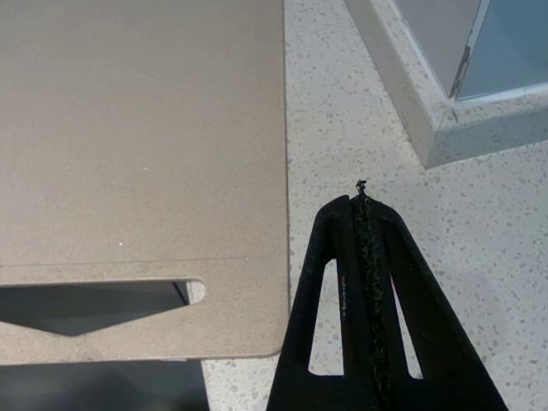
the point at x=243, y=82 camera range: 40.5 cm
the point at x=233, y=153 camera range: 37.1 cm
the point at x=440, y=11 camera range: 31.1 cm
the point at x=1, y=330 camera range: 31.8 cm
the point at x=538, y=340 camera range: 28.8 cm
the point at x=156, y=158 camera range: 37.3 cm
